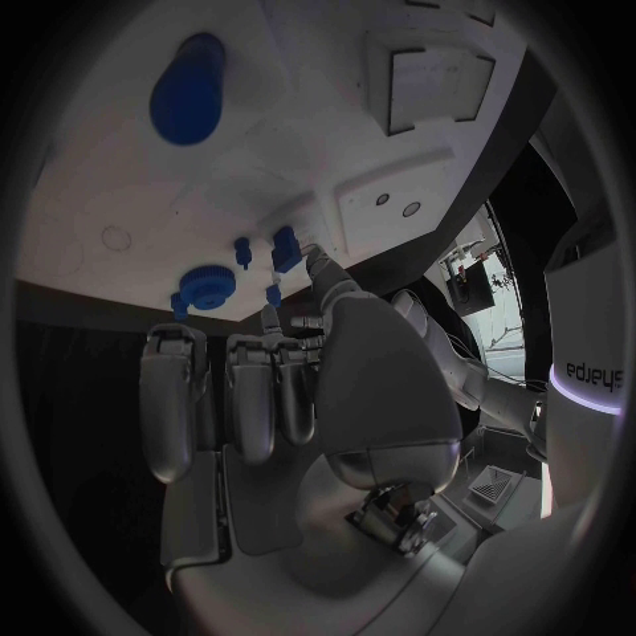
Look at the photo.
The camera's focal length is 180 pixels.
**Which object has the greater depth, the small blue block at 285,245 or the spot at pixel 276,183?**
the small blue block at 285,245

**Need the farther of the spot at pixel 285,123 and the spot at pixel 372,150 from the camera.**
the spot at pixel 372,150

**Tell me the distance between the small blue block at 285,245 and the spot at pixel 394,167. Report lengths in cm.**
10 cm

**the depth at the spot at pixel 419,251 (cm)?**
33 cm

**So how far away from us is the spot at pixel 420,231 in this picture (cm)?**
23 cm

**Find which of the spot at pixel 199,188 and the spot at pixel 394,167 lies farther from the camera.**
the spot at pixel 394,167

